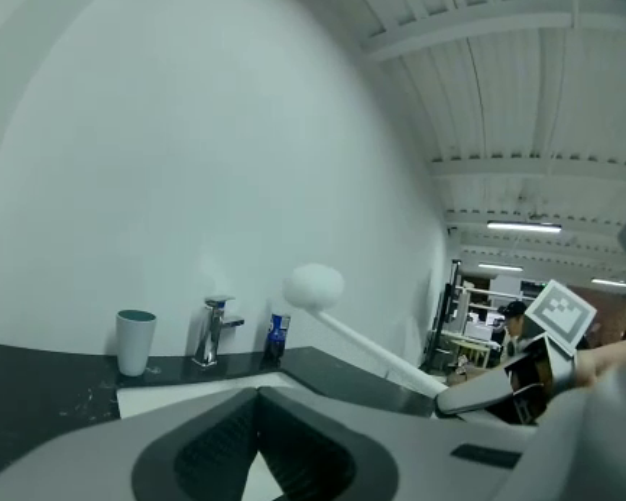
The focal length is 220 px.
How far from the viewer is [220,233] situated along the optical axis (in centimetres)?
60.7

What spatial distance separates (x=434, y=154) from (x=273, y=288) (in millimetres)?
3277

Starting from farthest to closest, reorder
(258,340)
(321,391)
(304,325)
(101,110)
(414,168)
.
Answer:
(414,168)
(304,325)
(258,340)
(321,391)
(101,110)

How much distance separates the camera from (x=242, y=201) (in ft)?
2.186

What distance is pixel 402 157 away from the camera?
77.54 inches

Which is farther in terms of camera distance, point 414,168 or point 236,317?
point 414,168

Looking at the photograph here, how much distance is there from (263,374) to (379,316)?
123.1 centimetres

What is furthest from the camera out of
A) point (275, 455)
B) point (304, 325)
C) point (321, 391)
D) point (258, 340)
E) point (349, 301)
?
point (349, 301)

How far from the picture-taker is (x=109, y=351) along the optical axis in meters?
0.352

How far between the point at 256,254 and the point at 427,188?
279.8 centimetres

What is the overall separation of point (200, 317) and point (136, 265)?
24.0 cm

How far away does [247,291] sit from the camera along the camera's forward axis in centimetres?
69.1

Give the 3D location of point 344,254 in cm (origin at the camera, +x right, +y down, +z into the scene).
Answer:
(16.7, 1.8, 116.7)

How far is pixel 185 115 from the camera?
500mm

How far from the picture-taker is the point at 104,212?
35.6 cm

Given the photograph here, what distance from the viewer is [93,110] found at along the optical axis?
0.308m

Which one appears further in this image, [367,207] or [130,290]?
[367,207]

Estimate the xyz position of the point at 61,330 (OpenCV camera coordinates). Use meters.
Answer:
(-0.555, 0.168, 0.263)

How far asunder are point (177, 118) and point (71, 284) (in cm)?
50.8

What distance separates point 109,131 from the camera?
347 millimetres

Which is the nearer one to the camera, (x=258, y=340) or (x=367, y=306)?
(x=258, y=340)

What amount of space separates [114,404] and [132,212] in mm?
433

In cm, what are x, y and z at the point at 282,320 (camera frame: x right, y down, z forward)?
(-9.6, 23.5, 70.0)
